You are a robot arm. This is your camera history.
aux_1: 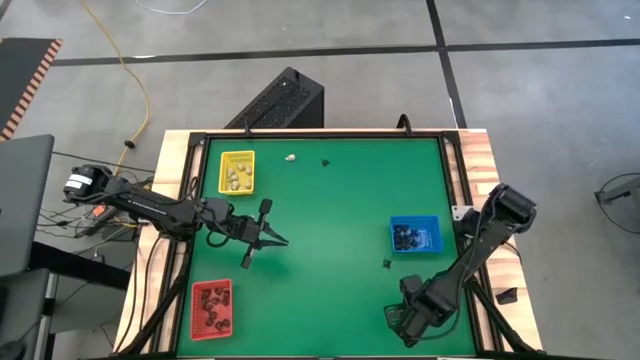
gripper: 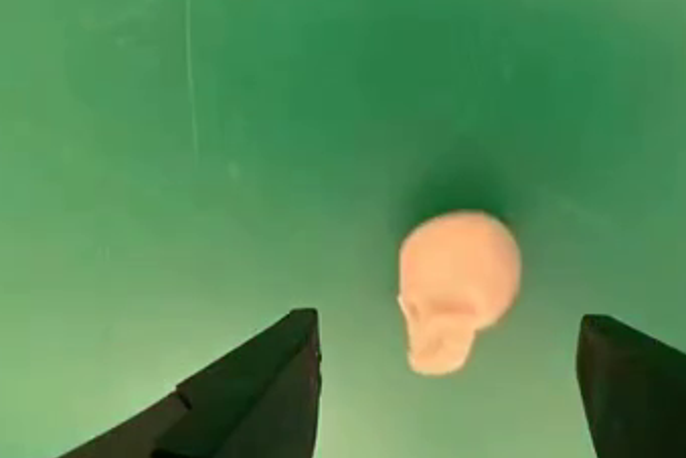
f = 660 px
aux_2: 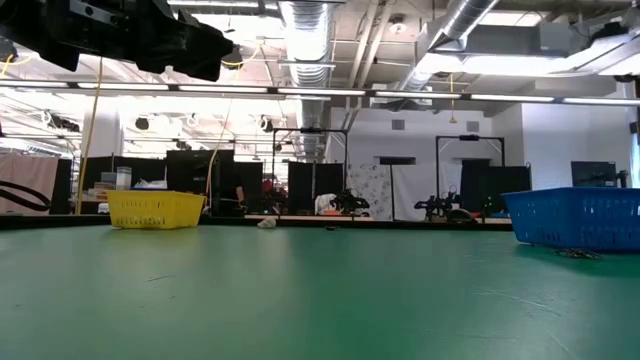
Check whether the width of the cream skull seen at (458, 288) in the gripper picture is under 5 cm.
Yes
